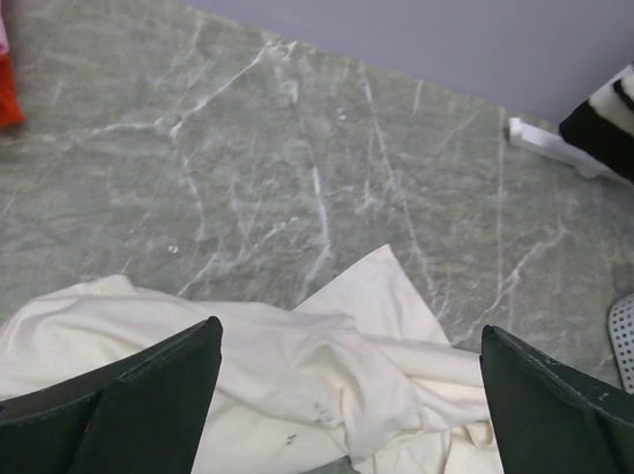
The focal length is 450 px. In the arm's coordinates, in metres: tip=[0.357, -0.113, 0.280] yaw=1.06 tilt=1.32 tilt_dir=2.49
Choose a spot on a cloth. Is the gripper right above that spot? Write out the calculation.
Cloth: at (355, 375)
Going straight down, the gripper lands at: (204, 410)
Offset right in the picture ≈ 0.102 m
Offset up in the picture ≈ 0.029 m
Picture right, in the arm's axes = (cos(yaw), sin(yaw)) = (cos(1.06), sin(1.06)) = (0.489, 0.872)
Picture up, in the arm's axes = (-sin(yaw), cos(yaw)) = (-0.872, 0.489)
Move = offset right · picture right + offset up · picture up = 0.102 · (0.489, 0.872) + 0.029 · (-0.872, 0.489) = (0.025, 0.103) m
Goal = tip + move = (0.357, -0.113) + (0.025, 0.103) = (0.382, -0.010) m
Length of the move = √(0.025² + 0.103²) = 0.106 m
Lined up (within 0.02 m)? 0.106 ≥ 0.02, so no
